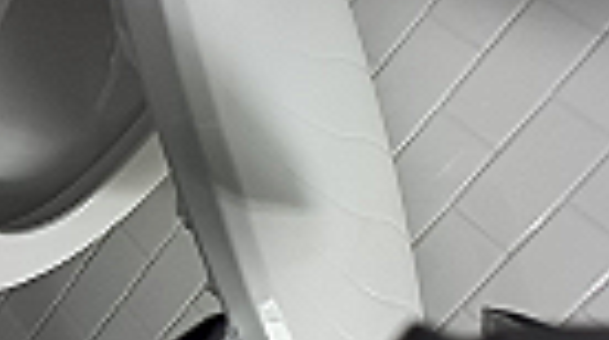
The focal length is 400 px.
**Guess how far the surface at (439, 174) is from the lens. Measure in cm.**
Estimated at 46.4 centimetres.

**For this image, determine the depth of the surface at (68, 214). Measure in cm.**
Approximately 35.3 centimetres.

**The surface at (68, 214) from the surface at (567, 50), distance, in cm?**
It's about 53.4 centimetres.

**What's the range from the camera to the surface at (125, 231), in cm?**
That's 54.0 centimetres.

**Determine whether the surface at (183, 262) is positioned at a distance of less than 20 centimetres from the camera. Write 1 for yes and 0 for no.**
0

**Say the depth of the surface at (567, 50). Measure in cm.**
That's 44.0 centimetres.

